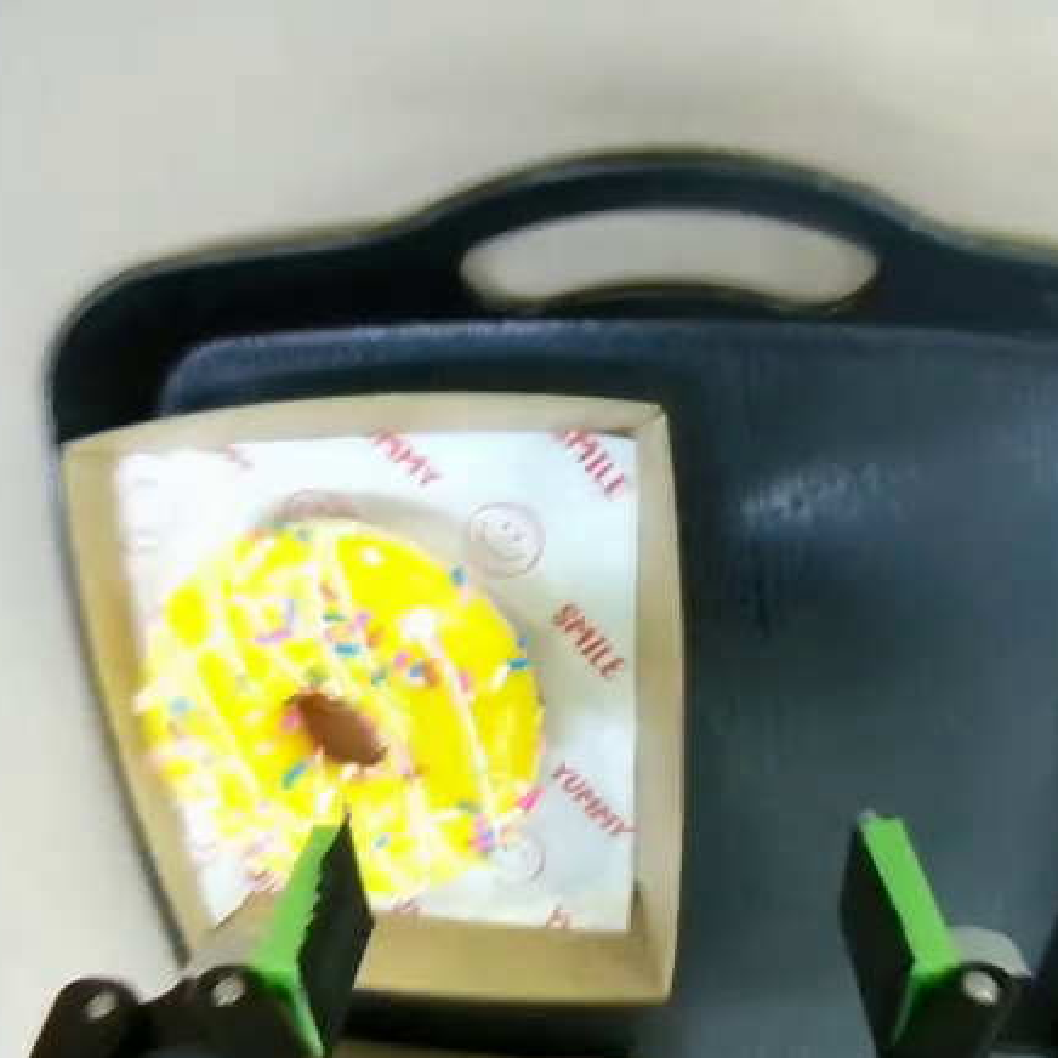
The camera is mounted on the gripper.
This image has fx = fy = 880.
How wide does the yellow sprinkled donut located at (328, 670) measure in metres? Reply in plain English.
0.093 m or so.
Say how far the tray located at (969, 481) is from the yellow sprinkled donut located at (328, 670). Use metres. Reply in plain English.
0.152 m or so.
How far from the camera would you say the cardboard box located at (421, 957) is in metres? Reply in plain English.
It's about 0.223 m away.
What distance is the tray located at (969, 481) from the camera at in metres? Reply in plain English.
Roughly 0.191 m from the viewpoint.
